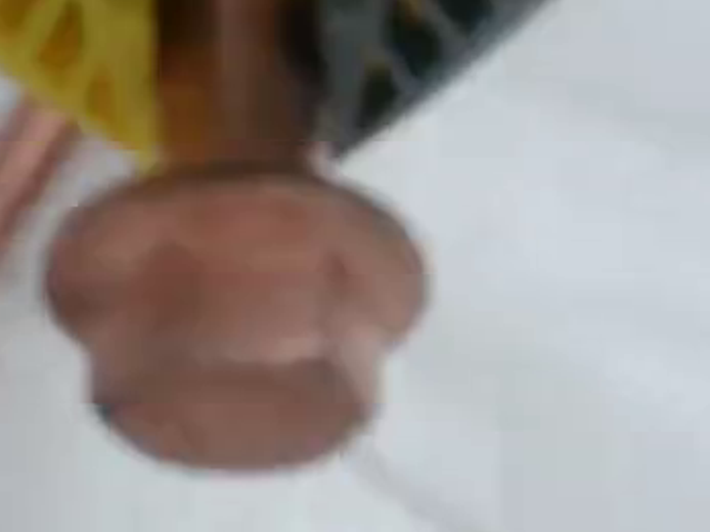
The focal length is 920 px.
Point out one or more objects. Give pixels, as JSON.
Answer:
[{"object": "copper bolt", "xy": [232, 307]}]

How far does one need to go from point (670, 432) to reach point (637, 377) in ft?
0.060

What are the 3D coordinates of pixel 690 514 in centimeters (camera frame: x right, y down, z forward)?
(9.6, 7.2, 27.2)

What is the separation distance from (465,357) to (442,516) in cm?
4.7

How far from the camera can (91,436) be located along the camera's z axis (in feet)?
0.866

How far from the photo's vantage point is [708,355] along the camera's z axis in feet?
0.902

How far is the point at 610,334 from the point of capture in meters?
0.275

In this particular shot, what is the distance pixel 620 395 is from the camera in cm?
27.4

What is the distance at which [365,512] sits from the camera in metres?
0.268

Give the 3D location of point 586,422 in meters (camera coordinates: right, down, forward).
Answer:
(0.067, 0.046, 0.273)

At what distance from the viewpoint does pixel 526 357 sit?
274 mm

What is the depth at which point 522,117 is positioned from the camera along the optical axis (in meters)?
0.278

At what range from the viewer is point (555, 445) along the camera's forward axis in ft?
0.893
